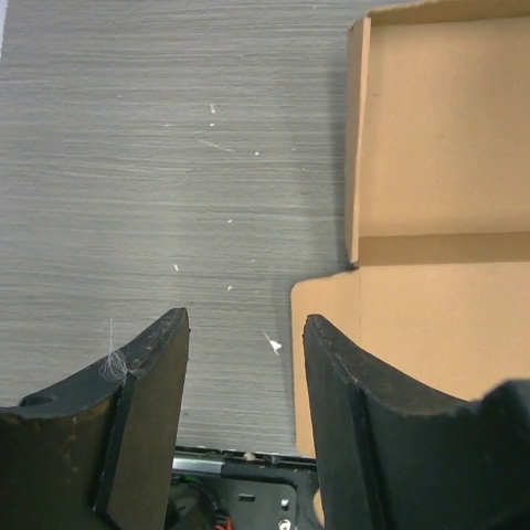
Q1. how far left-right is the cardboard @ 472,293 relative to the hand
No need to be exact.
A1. Should be 0.19 metres right.

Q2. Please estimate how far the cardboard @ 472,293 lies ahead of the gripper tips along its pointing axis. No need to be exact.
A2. The cardboard @ 472,293 is 0.13 metres ahead.

